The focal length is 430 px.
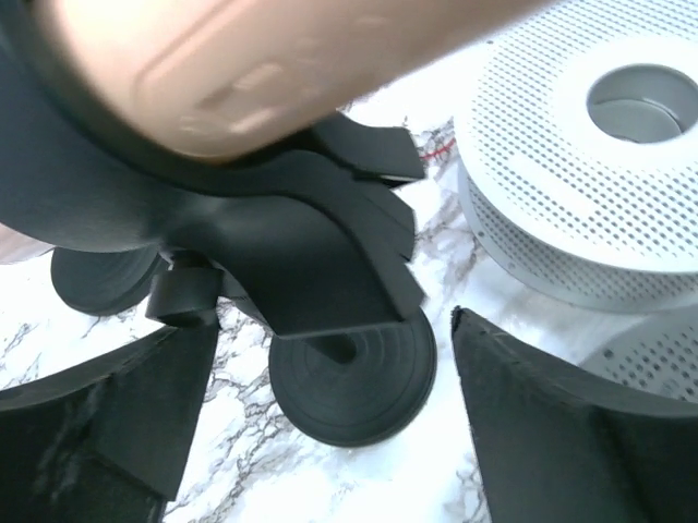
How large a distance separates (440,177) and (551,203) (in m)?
0.111

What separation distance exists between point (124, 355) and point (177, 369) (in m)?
0.019

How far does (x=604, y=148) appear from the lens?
0.727 ft

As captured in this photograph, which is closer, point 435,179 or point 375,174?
point 375,174

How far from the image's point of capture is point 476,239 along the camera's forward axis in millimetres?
291

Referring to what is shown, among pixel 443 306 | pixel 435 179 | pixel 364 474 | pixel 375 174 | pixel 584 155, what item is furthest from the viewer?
pixel 435 179

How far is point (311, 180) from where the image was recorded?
7.8 centimetres

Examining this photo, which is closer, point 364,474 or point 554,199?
point 554,199

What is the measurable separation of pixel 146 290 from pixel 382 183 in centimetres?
29.8

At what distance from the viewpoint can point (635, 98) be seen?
0.845 ft

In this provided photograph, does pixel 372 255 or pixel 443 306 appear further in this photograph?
pixel 443 306

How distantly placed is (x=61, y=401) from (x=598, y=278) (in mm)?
272

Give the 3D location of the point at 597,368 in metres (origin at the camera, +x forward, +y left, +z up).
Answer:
(0.184, -0.106, -0.044)

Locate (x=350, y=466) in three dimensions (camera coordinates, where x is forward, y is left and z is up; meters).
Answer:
(0.256, 0.001, -0.120)

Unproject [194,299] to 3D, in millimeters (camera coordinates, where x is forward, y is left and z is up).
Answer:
(109, 40, -8)

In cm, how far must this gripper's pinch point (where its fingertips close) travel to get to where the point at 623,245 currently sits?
14.7

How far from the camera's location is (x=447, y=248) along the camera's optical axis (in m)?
0.293

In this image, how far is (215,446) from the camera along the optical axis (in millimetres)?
281

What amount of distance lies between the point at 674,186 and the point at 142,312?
35.8cm

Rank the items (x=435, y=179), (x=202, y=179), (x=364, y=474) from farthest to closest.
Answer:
(x=435, y=179), (x=364, y=474), (x=202, y=179)

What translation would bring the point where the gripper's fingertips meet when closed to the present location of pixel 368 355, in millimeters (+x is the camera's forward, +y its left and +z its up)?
(117, -16, -37)

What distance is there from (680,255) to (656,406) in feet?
0.525

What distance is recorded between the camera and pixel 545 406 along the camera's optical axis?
0.081 m

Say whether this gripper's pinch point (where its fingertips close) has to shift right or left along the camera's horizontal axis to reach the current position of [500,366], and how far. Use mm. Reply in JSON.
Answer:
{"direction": "right", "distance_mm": 43}

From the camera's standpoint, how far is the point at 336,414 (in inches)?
10.22

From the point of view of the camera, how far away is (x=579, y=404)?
2.82 inches

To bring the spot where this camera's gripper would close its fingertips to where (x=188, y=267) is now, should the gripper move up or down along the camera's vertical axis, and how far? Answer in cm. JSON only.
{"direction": "up", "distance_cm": 1.9}
